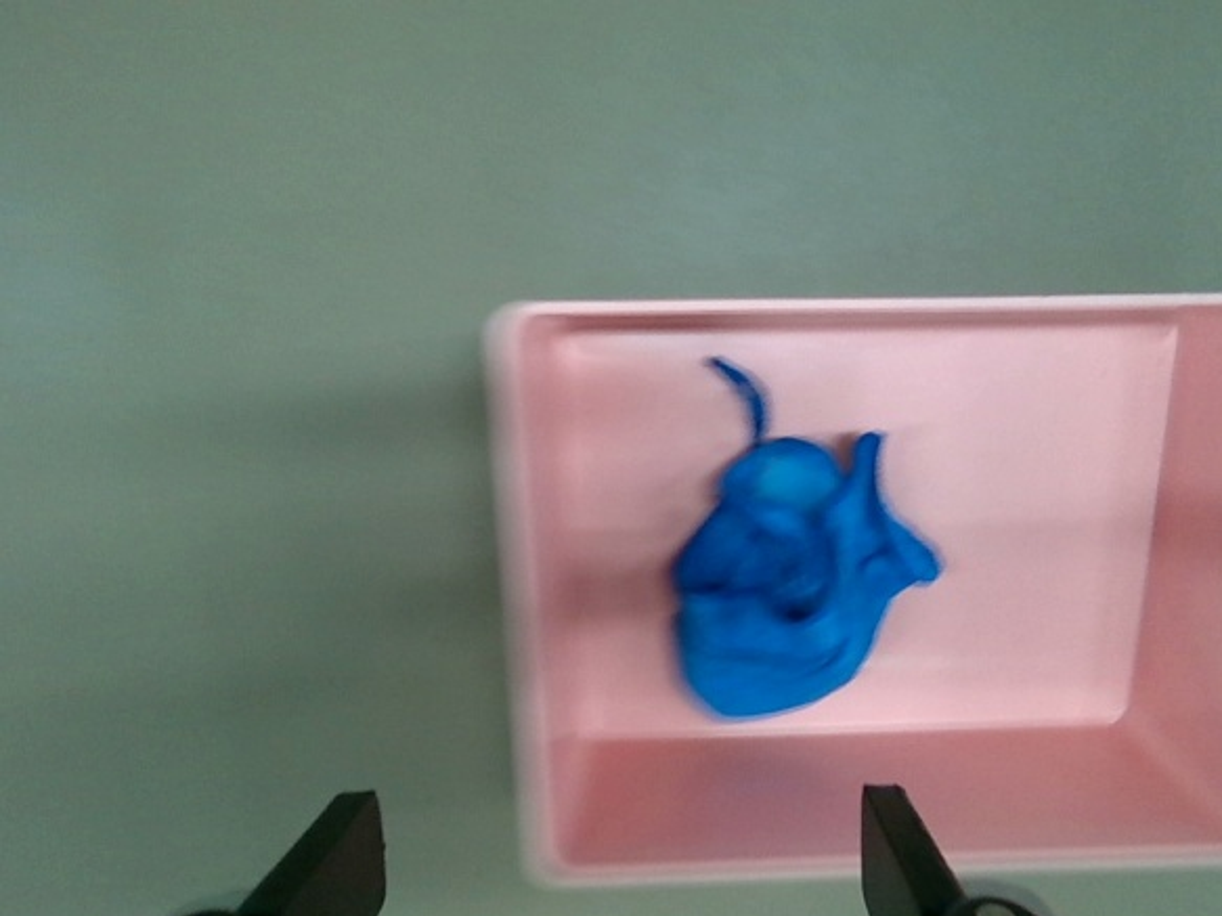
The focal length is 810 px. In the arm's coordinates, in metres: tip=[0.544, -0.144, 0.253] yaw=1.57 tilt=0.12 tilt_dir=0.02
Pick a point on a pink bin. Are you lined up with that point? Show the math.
Pink bin: at (1116, 462)
Spot straight below the gripper: (648, 512)
Gap right in the picture ≈ 0.233 m
Gap up in the picture ≈ 0.023 m
Picture right, in the arm's axes = (cos(yaw), sin(yaw)) = (cos(1.57), sin(1.57)) = (0.001, 1.000)
Picture up, in the arm's axes = (-sin(yaw), cos(yaw)) = (-1.000, 0.001)
Move = gap right × picture right + gap up × picture up = 0.233 × (0.001, 1.000) + 0.023 × (-1.000, 0.001) = (-0.023, 0.233) m
Target = tip + move = (0.544, -0.144) + (-0.023, 0.233) = (0.521, 0.089) m
Distance to move = √((-0.023)² + 0.233²) = 0.234 m
Lined up (within 0.02 m)? 0.234 ≥ 0.02, so no
